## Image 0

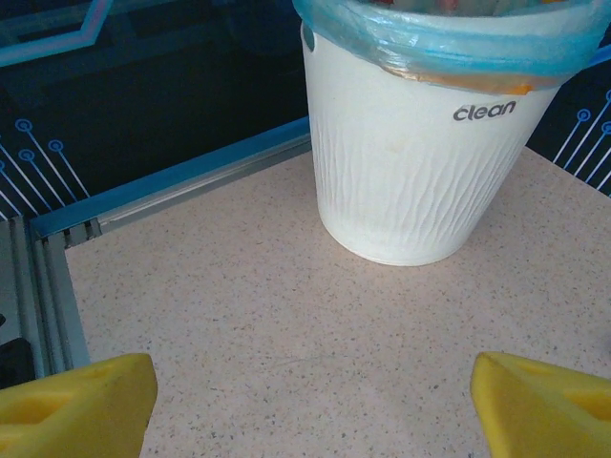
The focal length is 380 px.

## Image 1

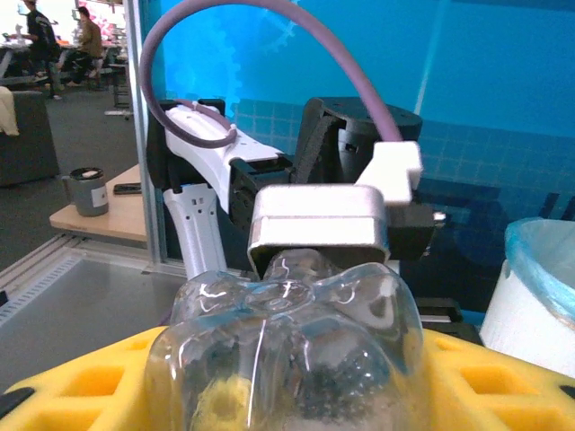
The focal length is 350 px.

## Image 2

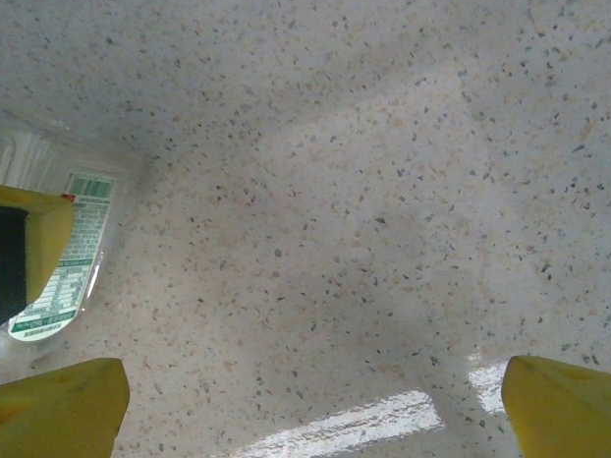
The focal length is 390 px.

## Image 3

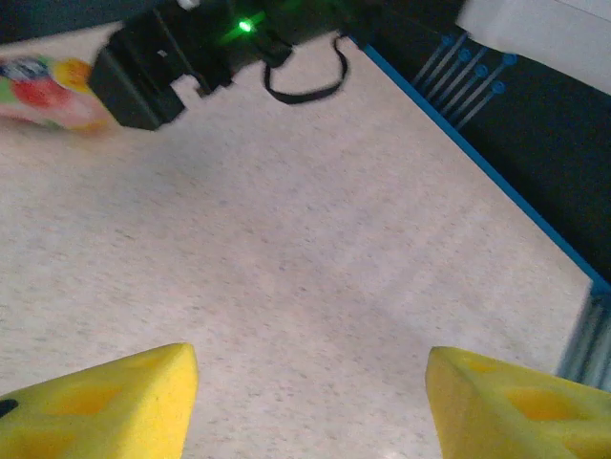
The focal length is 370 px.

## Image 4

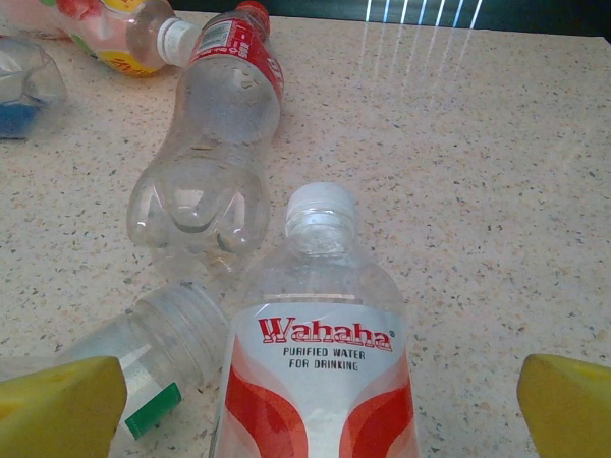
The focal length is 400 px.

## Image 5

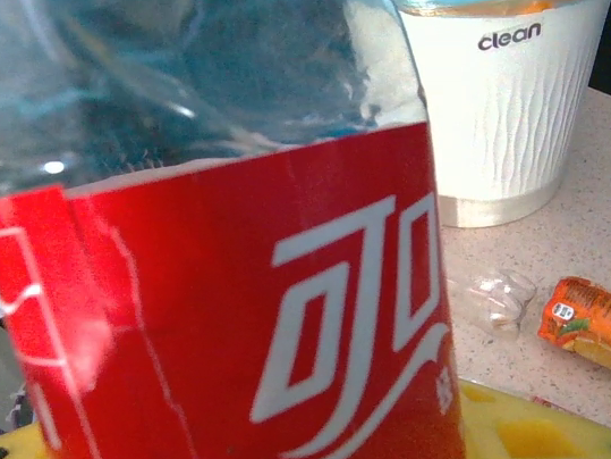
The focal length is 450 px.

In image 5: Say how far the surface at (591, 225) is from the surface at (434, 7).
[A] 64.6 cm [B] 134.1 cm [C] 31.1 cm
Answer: [C] 31.1 cm
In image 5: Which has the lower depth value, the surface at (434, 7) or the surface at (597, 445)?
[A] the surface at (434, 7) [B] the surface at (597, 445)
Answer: [B] the surface at (597, 445)
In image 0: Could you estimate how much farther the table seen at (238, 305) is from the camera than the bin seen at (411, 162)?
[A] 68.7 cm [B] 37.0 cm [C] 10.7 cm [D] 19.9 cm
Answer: [C] 10.7 cm
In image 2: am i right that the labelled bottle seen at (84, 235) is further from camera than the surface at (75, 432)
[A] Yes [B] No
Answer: [A] Yes
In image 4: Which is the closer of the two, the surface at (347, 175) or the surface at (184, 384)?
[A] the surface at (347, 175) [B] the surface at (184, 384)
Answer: [B] the surface at (184, 384)
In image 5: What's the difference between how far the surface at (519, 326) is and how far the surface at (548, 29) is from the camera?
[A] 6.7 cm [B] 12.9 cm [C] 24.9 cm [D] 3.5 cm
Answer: [A] 6.7 cm
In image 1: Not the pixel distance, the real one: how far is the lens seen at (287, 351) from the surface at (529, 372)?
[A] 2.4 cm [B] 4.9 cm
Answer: [B] 4.9 cm
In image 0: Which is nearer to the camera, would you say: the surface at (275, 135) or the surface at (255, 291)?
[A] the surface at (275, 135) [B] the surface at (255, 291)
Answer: [B] the surface at (255, 291)
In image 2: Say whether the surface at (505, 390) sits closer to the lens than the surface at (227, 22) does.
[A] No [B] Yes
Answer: [B] Yes
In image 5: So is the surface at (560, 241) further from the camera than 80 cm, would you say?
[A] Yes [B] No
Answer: [B] No
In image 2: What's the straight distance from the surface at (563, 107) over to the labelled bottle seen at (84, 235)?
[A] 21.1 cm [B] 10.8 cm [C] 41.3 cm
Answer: [A] 21.1 cm
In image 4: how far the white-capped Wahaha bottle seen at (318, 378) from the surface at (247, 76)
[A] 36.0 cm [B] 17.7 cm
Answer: [B] 17.7 cm
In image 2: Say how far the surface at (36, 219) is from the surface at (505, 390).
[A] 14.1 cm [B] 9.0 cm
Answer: [A] 14.1 cm
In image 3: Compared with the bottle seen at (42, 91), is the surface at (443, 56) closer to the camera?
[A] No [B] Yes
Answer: [A] No
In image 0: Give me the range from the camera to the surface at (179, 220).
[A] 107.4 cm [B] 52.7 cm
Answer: [B] 52.7 cm
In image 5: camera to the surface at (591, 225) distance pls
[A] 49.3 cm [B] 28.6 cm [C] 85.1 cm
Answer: [A] 49.3 cm
